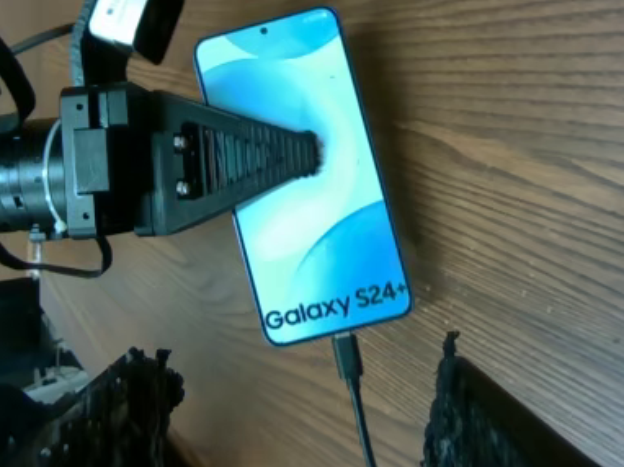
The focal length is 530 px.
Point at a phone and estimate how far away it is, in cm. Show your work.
Pixel: (275, 74)
Edges: (261, 24), (341, 330)
Size in the image = sqrt((341 - 261)**2 + (330 - 24)**2) = 316 px
Physical size ~ 15.6 cm
Depth = focal length * physical size / size in the image = 530 * 15.6 / 316 = 26.2 cm
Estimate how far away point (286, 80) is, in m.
0.262
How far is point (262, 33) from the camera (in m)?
0.264
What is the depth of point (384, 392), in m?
0.312
